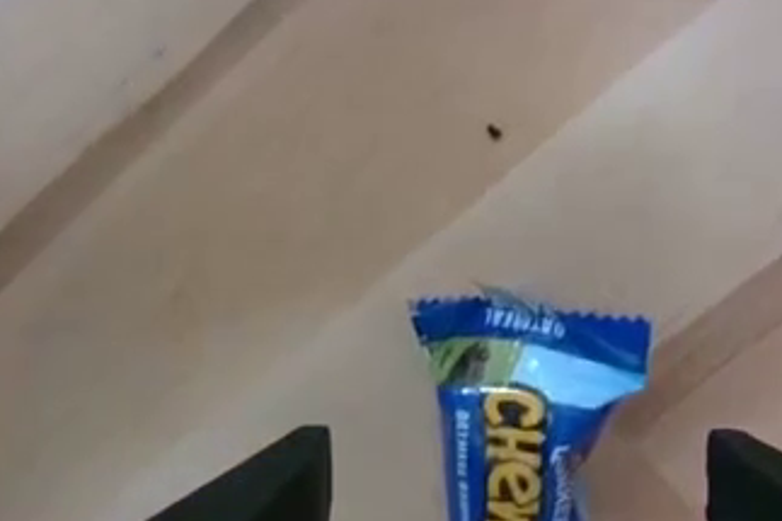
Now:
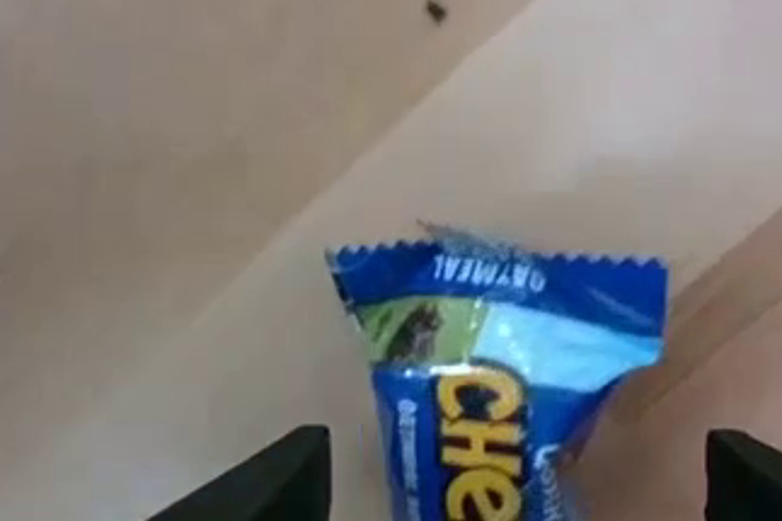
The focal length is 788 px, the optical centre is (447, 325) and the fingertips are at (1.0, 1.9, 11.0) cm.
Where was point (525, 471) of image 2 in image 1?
[544, 464]
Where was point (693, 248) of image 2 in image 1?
[680, 307]
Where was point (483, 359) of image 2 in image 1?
[518, 383]
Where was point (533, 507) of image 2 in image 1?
[549, 490]
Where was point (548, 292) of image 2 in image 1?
[566, 338]
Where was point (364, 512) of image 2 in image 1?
[424, 494]
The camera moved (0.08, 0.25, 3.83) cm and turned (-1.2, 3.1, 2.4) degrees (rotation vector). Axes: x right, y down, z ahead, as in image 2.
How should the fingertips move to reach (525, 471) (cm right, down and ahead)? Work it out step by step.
Same point in image 1: (544, 464)
Lens distortion: small
Without the rotation = (544, 464) rotated by (1.2, -3.1, -2.4) degrees = (506, 443)
Shift in y = 443 − 471 = -28 px
Pixels from centre = 443 − 325 = 118 px
Depth = (focal length × move down − pixels from centre × move ahead) ÷ shift = (788 × 0.25 − 118 × 3.83) ÷ (-28) = (197 − 451.94) ÷ (-28) = -254.94 ÷ (-28) = 9.1 cm
Right of the camera = (x − centre x) × depth ÷ focal length = (525 − 447) × 9.1 ÷ 788 = 0.9 cm
Down from the camera = (y − centre y) × depth ÷ focal length = (471 − 325) × 9.1 ÷ 788 = 1.7 cm
From the fingertips = (right, down, depth) − fingertips = (0.9, 1.7, 9.1) − (1.0, 1.9, 11.0) = (-0.1, -0.2, -1.9) cm
Would the fingertips close on that exact spot? yes
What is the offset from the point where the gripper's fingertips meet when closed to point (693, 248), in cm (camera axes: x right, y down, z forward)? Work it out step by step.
Same point in image 1: (680, 307)
Lens distortion: small
Without the rotation = (680, 307) rotated by (1.2, -3.1, -2.4) degrees = (633, 282)
Shift in x = 633 − 693 = -60 px
Pixels from centre = 633 − 447 = 186 px
Depth = (focal length × move right − pixels from centre × move ahead) ÷ shift = (788 × 0.08 − 186 × 3.83) ÷ (-60) = (63.04 − 712.38) ÷ (-60) = -649.34 ÷ (-60) = 10.8 cm
Right of the camera = (x − centre x) × depth ÷ focal length = (693 − 447) × 10.8 ÷ 788 = 3.4 cm
Down from the camera = (y − centre y) × depth ÷ focal length = (248 − 325) × 10.8 ÷ 788 = -1.1 cm
From the fingertips = (right, down, depth) − fingertips = (3.4, -1.1, 10.8) − (1.0, 1.9, 11.0) = (2.4, -3.0, -0.2) cm
Would the fingertips close on that exact spot? no
